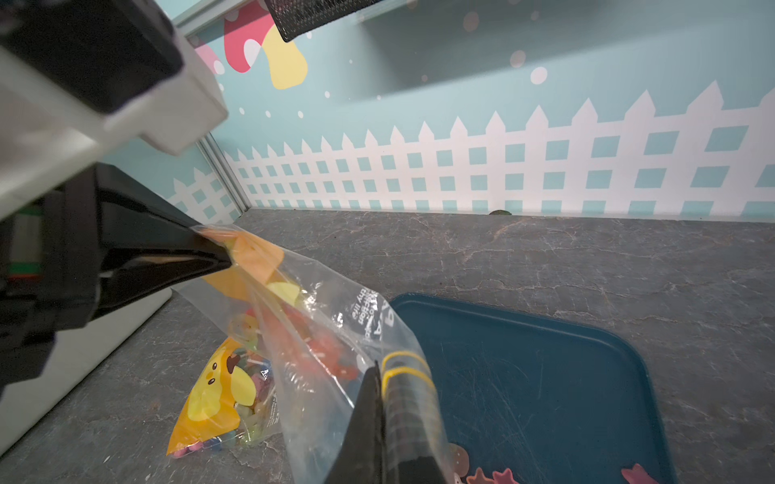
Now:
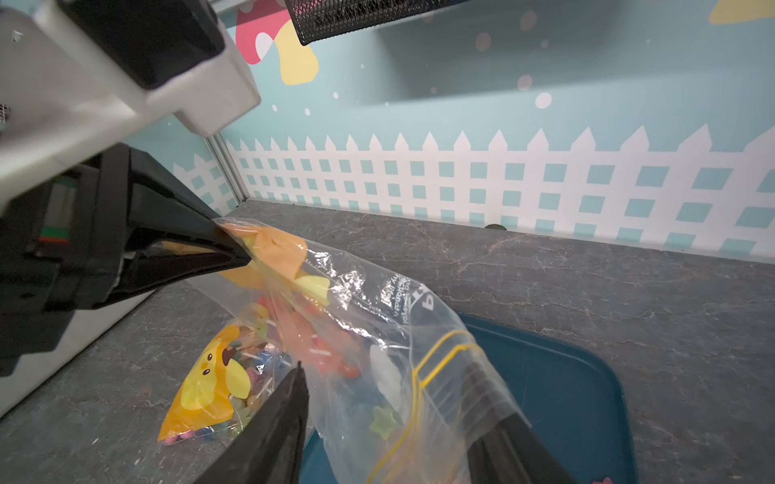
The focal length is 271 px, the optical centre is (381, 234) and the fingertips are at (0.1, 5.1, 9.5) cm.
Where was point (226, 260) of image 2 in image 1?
[208, 265]
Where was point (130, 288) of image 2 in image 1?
[112, 303]
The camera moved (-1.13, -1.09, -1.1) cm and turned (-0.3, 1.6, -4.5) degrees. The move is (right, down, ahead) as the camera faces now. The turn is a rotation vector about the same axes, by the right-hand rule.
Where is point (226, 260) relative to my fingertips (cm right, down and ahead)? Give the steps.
In image 1: (208, 265)
Lens distortion: small
Without the rotation = (208, 265) rotated by (0.3, -1.6, 4.5) degrees = (195, 250)
Parallax in x = 195 - 226 = -31 px
Pixels from centre = 195 - 381 = -186 px
Depth = (focal length * move right - pixels from centre * move ahead) / parallax = (271 * (-1.13) - (-186) * (-1.1)) / (-31) = (-306.23 - 204.6) / (-31) = -510.83 / (-31) = 16.5 cm
Right of the camera = (x - centre x) * depth / focal length = (226 - 381) * 16.5 / 271 = -9.4 cm
Down from the camera = (y - centre y) * depth / focal length = (260 - 234) * 16.5 / 271 = 1.6 cm
From the fingertips = (right, down, depth) - fingertips = (-9.4, 1.6, 16.5) - (0.1, 5.1, 9.5) = (-9.5, -3.5, 7.0) cm
Between the fingers? no
